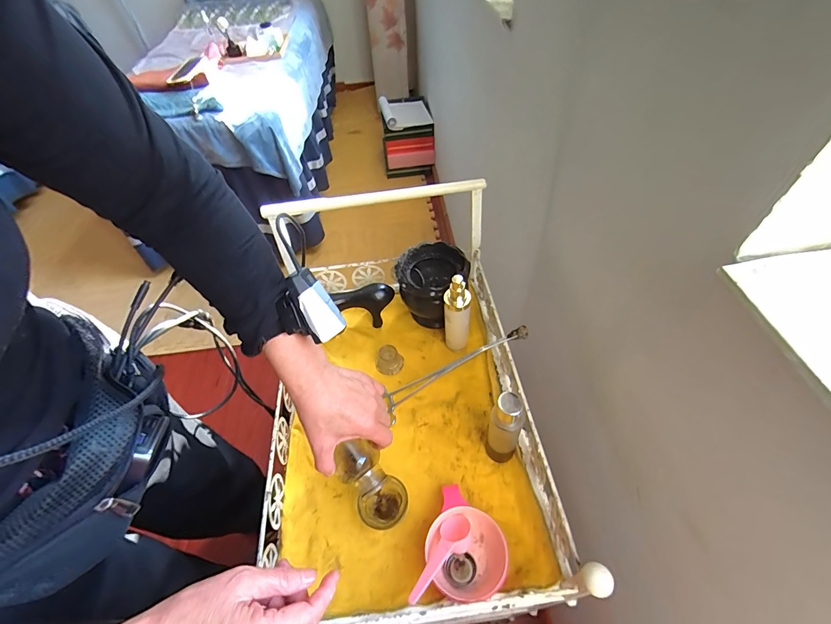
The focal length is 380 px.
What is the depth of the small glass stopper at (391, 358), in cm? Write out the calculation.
Opposite edges: (389, 344), (389, 375)
Physical span ~ 4.9 cm
Apparent span = 375 - 344 = 31 px
Depth = focal length * physical span / apparent span = 380 * 4.9 / 31 = 60.1 cm
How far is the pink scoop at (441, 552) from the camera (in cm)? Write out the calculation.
Opposite edges: (470, 524), (408, 598)
Physical span ~ 10.2 cm
Apparent span = sqrt((470 - 408)**2 + (598 - 524)**2) = 97 px
Depth = focal length * physical span / apparent span = 380 * 10.2 / 97 = 40.0 cm
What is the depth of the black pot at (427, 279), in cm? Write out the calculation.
Opposite edges: (433, 242), (432, 328)
Physical span ~ 14.5 cm
Apparent span = sqrt((433 - 432)**2 + (328 - 242)**2) = 86 px
Depth = focal length * physical span / apparent span = 380 * 14.5 / 86 = 64.1 cm
